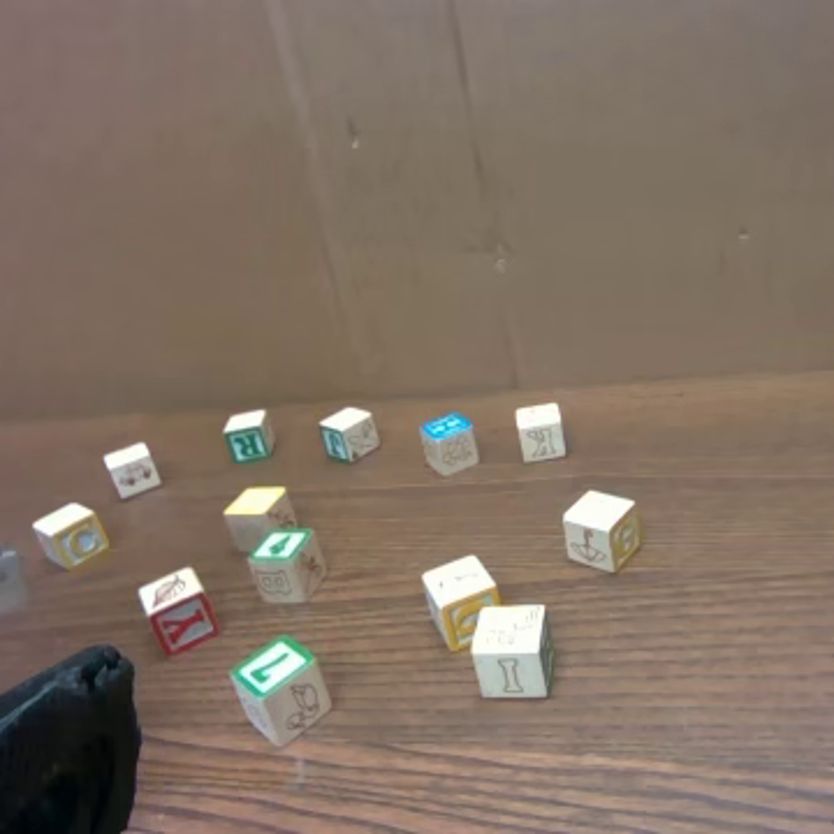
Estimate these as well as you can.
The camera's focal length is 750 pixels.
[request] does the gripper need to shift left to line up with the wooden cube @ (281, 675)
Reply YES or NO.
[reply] YES.
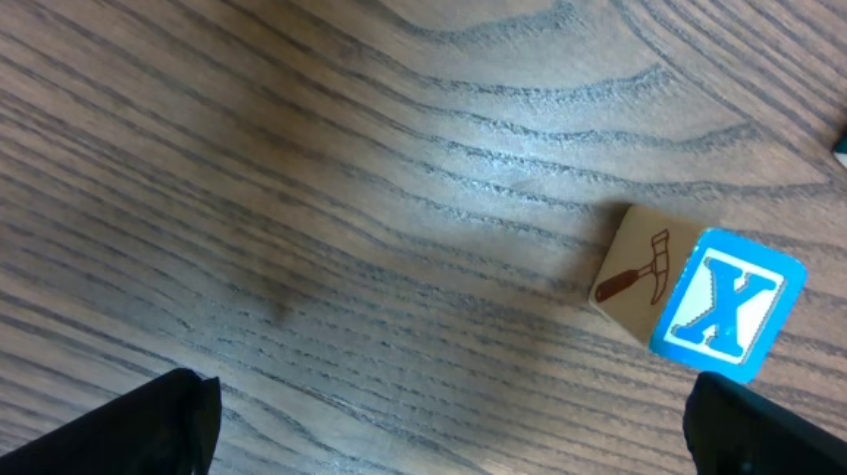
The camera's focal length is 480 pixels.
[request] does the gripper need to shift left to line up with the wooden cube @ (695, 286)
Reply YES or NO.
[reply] NO.
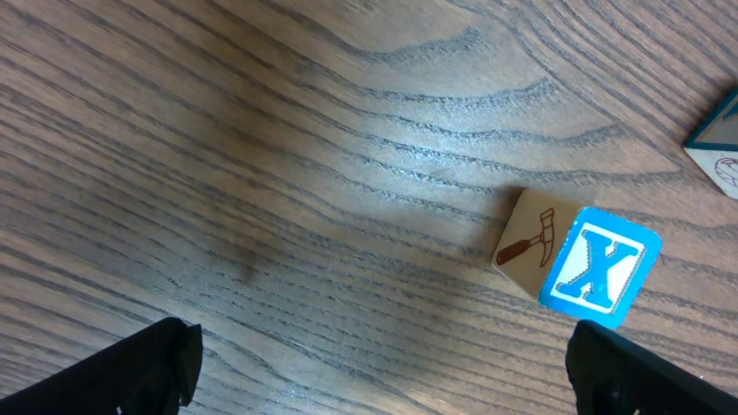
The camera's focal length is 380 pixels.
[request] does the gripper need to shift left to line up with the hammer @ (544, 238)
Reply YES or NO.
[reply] NO.
